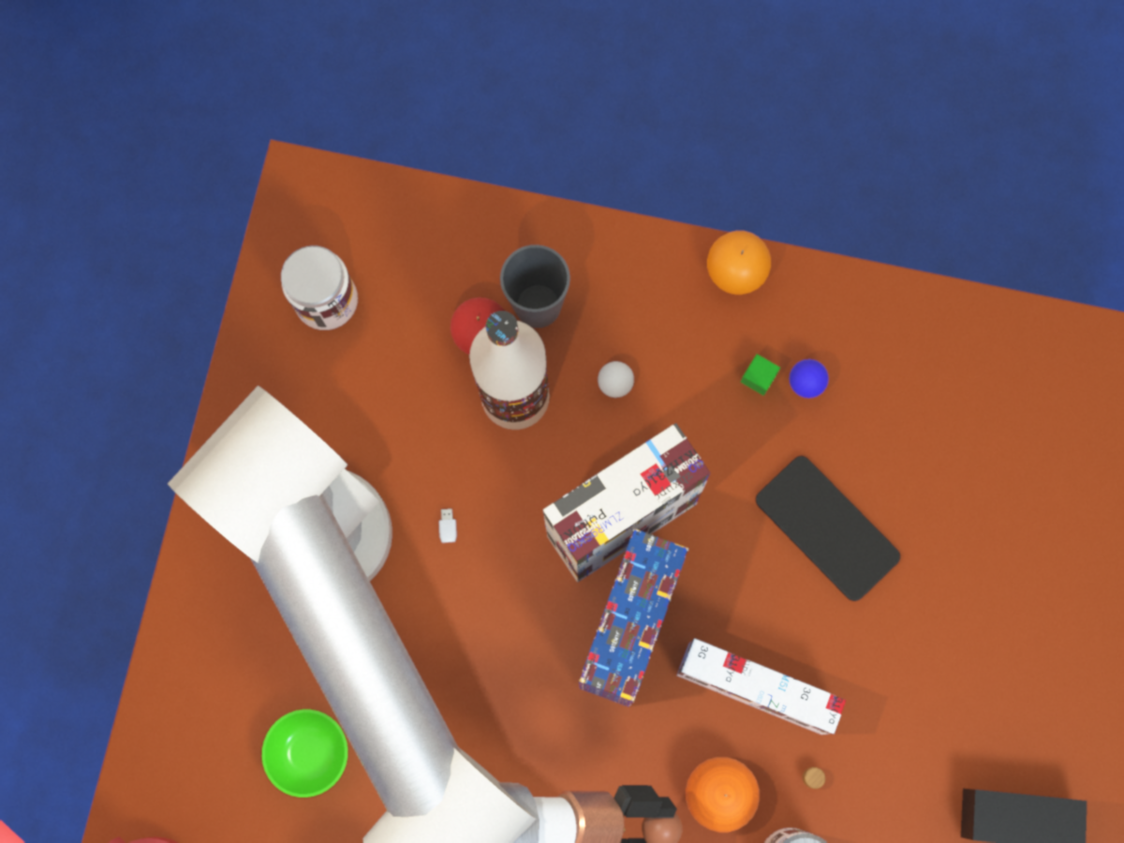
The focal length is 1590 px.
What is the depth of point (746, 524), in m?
1.748
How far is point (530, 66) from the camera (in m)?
2.732
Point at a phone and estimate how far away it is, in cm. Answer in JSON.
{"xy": [828, 528], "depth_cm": 173.8}
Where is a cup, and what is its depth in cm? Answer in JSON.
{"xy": [535, 284], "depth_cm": 179.9}
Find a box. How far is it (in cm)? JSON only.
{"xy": [626, 501], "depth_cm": 154.7}
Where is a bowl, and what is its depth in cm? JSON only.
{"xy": [304, 753], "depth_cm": 170.1}
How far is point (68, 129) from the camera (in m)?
2.721
